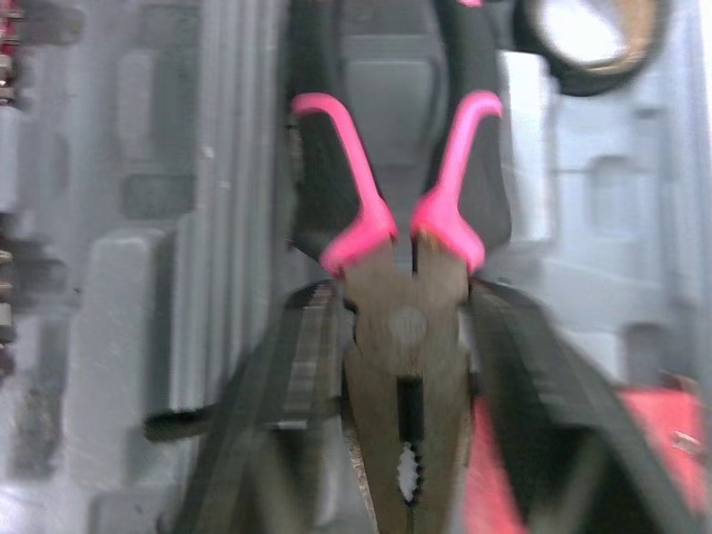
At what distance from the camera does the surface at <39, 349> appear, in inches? 4.6 in
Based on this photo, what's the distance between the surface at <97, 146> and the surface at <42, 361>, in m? 0.060 m
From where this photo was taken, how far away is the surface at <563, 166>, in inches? 4.3 in
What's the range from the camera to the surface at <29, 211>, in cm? 11.6 cm
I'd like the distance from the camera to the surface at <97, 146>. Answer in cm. 11.8 cm
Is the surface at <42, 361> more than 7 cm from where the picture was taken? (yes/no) yes
